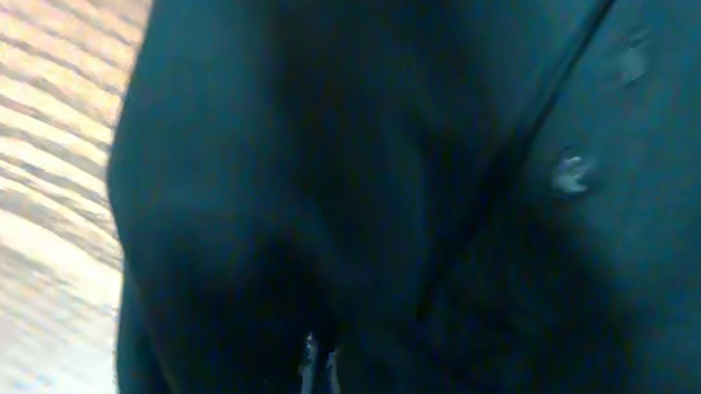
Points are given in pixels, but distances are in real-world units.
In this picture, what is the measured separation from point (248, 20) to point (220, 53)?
14 millimetres

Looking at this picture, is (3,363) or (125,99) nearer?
(3,363)

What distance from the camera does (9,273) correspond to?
136mm

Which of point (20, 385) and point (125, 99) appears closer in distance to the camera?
point (20, 385)

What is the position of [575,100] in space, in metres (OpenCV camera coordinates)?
(0.072, -0.031, 0.164)

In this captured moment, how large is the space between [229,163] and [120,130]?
36 millimetres

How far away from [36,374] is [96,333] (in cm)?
1.9

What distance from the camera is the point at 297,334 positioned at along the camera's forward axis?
13.5cm

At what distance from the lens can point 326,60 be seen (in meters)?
0.159

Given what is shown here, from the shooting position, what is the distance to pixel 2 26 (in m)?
0.151

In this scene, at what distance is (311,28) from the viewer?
0.161 m

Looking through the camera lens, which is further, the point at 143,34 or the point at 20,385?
the point at 143,34

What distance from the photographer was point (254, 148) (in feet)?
0.490

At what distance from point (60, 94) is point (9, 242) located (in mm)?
47

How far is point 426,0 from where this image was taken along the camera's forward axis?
0.166 m

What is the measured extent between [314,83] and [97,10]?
77 mm

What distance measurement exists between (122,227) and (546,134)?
0.132m

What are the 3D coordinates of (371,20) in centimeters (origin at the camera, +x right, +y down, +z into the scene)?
(0.7, -5.8, 16.3)

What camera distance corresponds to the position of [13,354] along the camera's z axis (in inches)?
5.17

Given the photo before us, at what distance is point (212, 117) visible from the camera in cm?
15.1

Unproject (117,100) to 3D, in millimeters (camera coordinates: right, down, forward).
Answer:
(-73, -30, 151)
